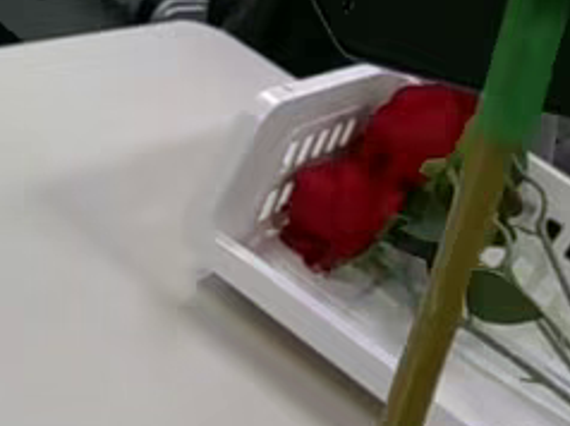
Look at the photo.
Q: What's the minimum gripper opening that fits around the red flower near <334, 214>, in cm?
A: 6.6 centimeters or so.
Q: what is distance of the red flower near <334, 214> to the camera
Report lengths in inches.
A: 24.7 inches from the camera.
